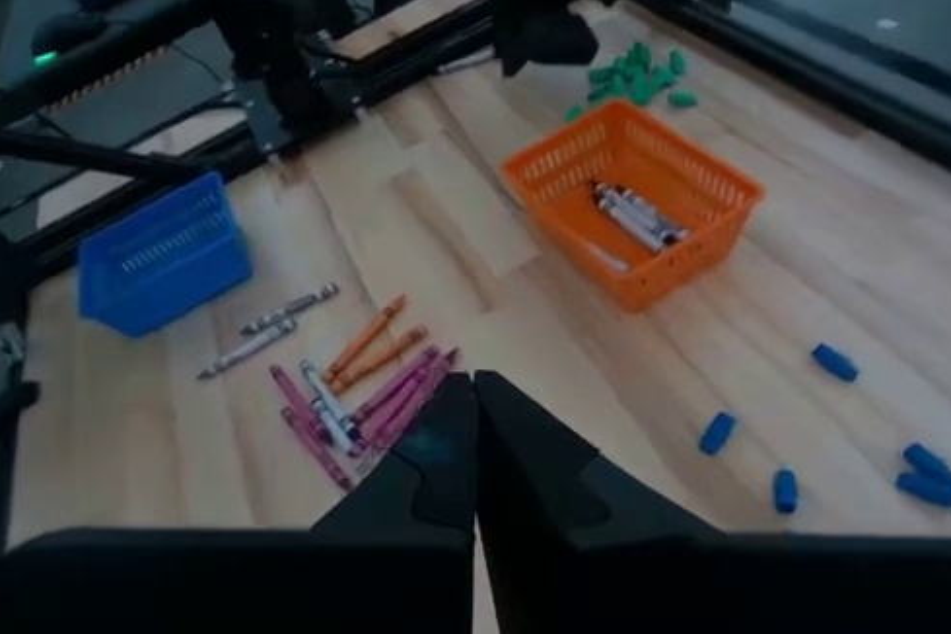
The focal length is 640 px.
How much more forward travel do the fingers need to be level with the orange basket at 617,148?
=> 419 mm
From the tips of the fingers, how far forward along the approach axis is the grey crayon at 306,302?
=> 400 mm
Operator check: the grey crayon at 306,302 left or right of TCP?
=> left
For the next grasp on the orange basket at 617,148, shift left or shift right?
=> right
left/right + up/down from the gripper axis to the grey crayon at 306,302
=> 97 mm to the left, then 144 mm down
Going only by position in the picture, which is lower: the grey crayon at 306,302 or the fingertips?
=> the fingertips
